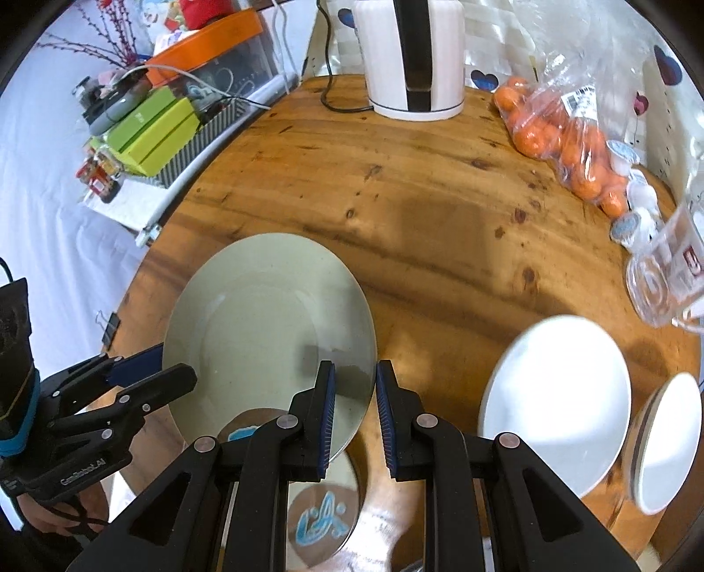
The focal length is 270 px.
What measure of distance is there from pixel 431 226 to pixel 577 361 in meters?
0.16

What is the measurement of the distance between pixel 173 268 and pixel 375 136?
30.0cm

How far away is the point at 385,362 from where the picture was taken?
0.12 metres

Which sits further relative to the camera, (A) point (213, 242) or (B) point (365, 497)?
(A) point (213, 242)

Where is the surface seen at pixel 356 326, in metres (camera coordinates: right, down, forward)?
(0.002, 0.013, 0.131)

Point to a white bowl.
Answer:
(669, 440)

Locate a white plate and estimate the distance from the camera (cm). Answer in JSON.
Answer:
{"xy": [559, 414], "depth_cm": 13.0}

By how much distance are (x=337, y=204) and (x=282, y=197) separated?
6.8 centimetres

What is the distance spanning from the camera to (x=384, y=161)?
0.890 ft

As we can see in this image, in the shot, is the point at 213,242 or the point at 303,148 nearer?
the point at 213,242

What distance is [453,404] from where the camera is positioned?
17.2 centimetres

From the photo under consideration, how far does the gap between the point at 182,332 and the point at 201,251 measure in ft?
0.51

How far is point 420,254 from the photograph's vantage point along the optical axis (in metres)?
0.22

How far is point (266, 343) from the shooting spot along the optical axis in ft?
0.48

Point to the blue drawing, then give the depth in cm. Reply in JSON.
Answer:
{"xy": [323, 518], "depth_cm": 14.0}

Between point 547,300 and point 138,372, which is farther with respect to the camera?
point 547,300

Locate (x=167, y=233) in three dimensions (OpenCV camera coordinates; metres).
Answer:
(-0.258, -0.091, 0.309)

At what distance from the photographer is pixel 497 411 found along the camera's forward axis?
117mm

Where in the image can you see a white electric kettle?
(416,57)

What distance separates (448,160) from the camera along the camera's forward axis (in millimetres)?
258

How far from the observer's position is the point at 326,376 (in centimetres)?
10.6

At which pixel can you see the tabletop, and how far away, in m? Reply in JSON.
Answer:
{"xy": [418, 211], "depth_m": 0.237}

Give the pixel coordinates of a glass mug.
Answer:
(664, 281)
